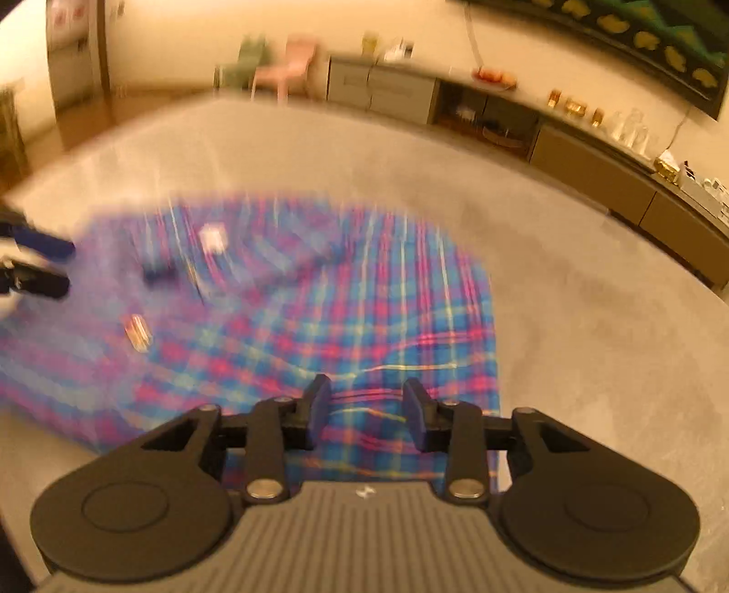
What's the distance from my viewpoint to the surface at column 577, row 228? A rough figure will do.
0.4 meters
What's the distance from my viewpoint to the surface at column 193, row 88? A rough figure will do.
2.3 meters
What's the distance from my viewpoint to the surface at column 300, row 58? A rough figure will do.
1.8 meters
What's the distance from my viewpoint to the surface at column 470, row 40? A rough figure will do.
1.3 meters
What's the distance from my viewpoint to the surface at column 350, row 35? A rough figure will do.
1.6 meters
